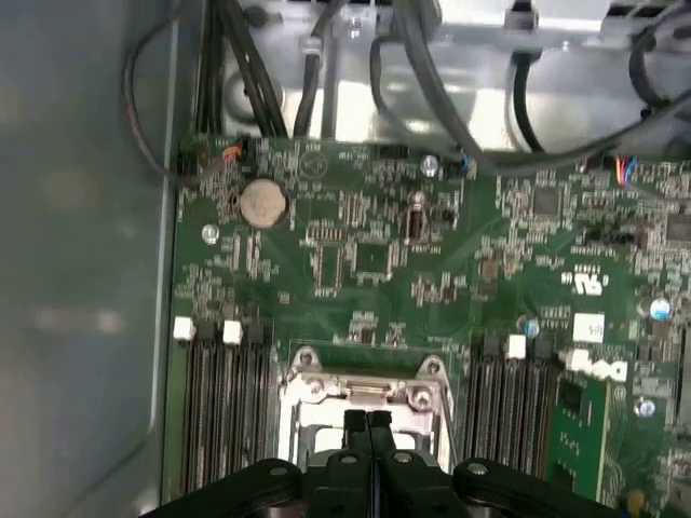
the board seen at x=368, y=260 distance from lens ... 19 cm
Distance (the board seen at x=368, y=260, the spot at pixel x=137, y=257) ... 9 cm
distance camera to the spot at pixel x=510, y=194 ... 19 cm
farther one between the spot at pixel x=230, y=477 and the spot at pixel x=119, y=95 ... the spot at pixel x=119, y=95
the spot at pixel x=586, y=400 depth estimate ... 16 cm
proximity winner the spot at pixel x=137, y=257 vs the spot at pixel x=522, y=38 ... the spot at pixel x=522, y=38
